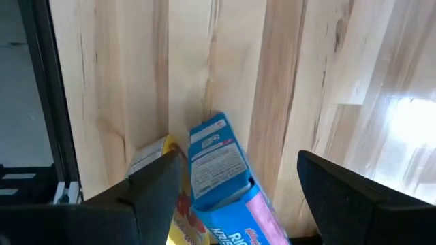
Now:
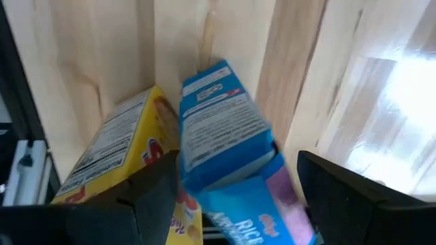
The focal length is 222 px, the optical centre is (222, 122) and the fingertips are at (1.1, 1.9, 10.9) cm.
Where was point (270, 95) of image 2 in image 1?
[261, 137]
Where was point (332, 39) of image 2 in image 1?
[306, 92]
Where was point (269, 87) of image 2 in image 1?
[259, 131]
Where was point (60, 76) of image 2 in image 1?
[96, 130]
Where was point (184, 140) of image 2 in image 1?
[193, 177]
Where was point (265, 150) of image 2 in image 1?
[244, 183]
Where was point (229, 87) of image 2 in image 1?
[224, 137]
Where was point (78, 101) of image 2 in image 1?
[107, 149]
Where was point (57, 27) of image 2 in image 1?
[98, 94]
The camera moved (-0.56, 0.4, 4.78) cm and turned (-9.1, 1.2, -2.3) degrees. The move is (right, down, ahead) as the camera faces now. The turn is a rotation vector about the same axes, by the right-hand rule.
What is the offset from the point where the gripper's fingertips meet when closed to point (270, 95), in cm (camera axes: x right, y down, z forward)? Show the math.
In image 1: (261, 137)
Lens distortion: small
Corrected for the turn = (261, 137) rotated by (9.1, -1.2, 2.3) degrees = (256, 103)
Shift in x = 256 - 270 = -14 px
Pixels from centre = 256 - 222 = 34 px
Depth = (focal length * move right - pixels from centre * move ahead) / shift = (222 * (-0.56) - 34 * 4.78) / (-14) = (-124.32 - 162.52) / (-14) = -286.84 / (-14) = 20.5 cm
Right of the camera = (x - centre x) * depth / focal length = (270 - 222) * 20.5 / 222 = 4.4 cm
Down from the camera = (y - centre y) * depth / focal length = (95 - 122) * 20.5 / 222 = -2.5 cm
Offset = (right, down, depth) - fingertips = (4.4, -2.5, 20.5) - (1.1, 1.9, 10.9) = (3.3, -4.4, 9.6) cm
Between the fingers? no
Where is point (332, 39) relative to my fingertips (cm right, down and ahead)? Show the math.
In image 1: (306, 92)
Lens distortion: small
Corrected for the turn = (306, 92) rotated by (9.1, -1.2, 2.3) degrees = (305, 59)
Shift in x = 305 - 332 = -27 px
Pixels from centre = 305 - 222 = 83 px
Depth = (focal length * move right - pixels from centre * move ahead) / shift = (222 * (-0.56) - 83 * 4.78) / (-27) = (-124.32 - 396.74) / (-27) = -521.06 / (-27) = 19.3 cm
Right of the camera ≈ 9.7 cm
Down from the camera ≈ -7.3 cm
Offset = (right, down, depth) - fingertips = (9.7, -7.3, 19.3) - (1.1, 1.9, 10.9) = (8.6, -9.2, 8.4) cm
Between the fingers? no
